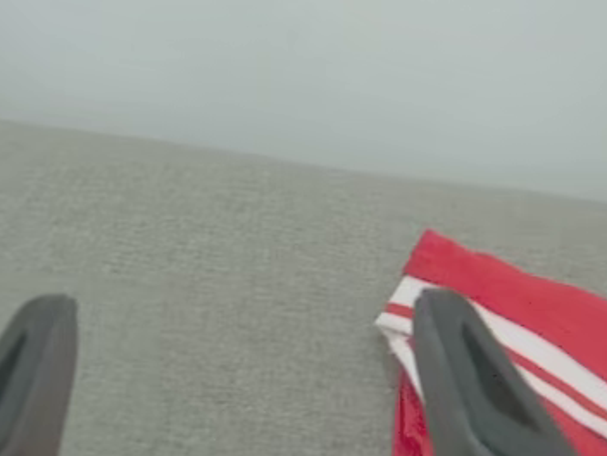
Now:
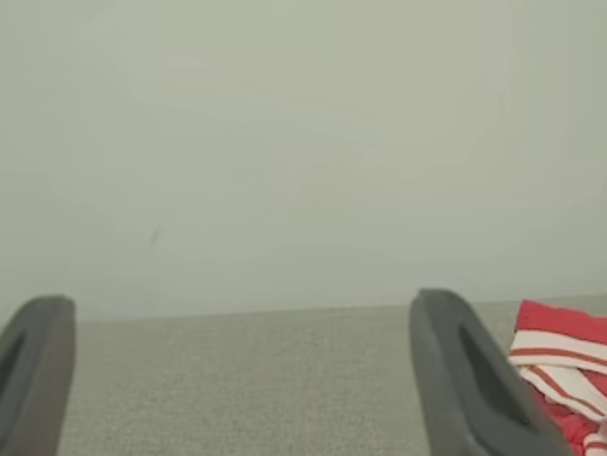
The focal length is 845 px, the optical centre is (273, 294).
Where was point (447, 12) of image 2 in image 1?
out of view
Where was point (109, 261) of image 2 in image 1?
out of view
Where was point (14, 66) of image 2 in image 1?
out of view
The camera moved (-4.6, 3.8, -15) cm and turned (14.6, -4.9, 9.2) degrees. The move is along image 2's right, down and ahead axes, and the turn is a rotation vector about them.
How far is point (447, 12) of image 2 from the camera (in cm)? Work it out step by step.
Match in image 1: out of view, so can't triangulate
Depth ≈ 58.0 cm
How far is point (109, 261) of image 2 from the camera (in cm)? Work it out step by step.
Match in image 1: out of view, so can't triangulate
Depth ≈ 66.6 cm
